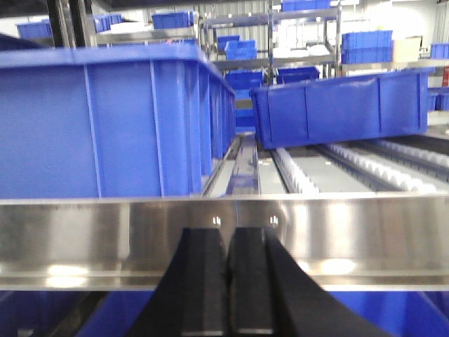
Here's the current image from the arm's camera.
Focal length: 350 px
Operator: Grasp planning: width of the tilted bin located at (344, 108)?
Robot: roughly 17.8 cm
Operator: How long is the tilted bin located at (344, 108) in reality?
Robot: roughly 45.6 cm
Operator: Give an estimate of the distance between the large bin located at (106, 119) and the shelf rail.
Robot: roughly 12.4 cm
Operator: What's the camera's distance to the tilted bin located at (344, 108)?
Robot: roughly 96.1 cm
